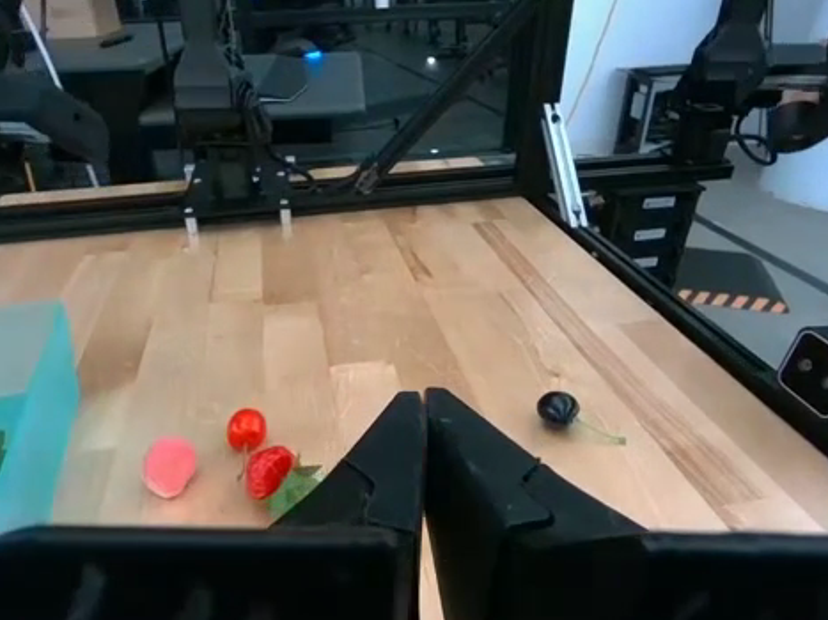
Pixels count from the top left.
> If I'm looking through this camera, how far away is the pale pink fruit @ (171, 459) (cm)? Answer in JSON.
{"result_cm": 31.9}
> Width across the pale pink fruit @ (171, 459), please. Report lengths in cm. Answer in JSON.
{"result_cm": 2.8}
